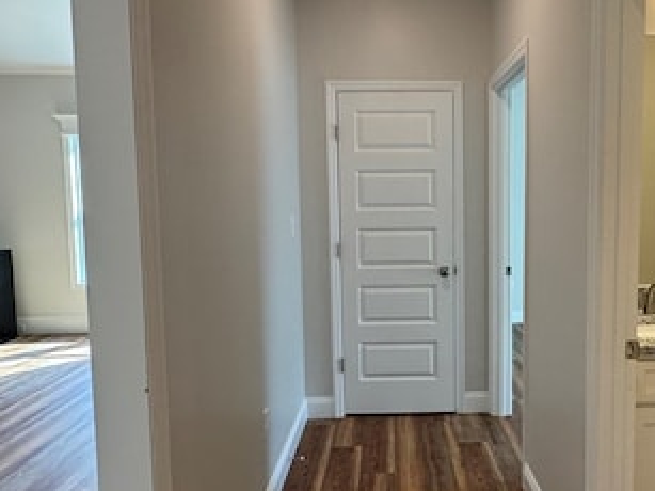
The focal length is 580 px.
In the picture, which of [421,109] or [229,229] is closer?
[229,229]

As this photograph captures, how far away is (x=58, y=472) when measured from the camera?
10.3 ft

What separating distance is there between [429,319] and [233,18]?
2.13 m

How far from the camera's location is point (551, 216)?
210 centimetres

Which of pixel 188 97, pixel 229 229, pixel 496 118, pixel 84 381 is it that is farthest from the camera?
pixel 84 381

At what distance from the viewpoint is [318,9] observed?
3509 mm

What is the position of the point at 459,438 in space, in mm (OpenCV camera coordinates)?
(770, 1099, 3227)

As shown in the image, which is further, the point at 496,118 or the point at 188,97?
the point at 496,118

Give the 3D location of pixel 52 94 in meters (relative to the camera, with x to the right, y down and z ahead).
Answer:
(-2.61, -1.48, 6.21)

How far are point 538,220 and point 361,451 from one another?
5.40ft

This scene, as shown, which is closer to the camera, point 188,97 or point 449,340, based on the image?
point 188,97

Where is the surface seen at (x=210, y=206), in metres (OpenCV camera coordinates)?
(-0.34, -0.12, 1.85)

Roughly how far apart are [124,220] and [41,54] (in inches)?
213

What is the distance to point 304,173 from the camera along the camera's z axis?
3.61 metres

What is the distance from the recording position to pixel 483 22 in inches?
134

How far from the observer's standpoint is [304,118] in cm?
357

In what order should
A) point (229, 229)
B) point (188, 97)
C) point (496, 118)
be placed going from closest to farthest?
point (188, 97) < point (229, 229) < point (496, 118)

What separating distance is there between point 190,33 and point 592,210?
1.26 metres

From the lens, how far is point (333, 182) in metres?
3.53

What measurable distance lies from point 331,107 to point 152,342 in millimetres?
2424

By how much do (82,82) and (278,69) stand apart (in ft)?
5.98

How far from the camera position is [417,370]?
3608mm

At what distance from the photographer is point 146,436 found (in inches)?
53.1
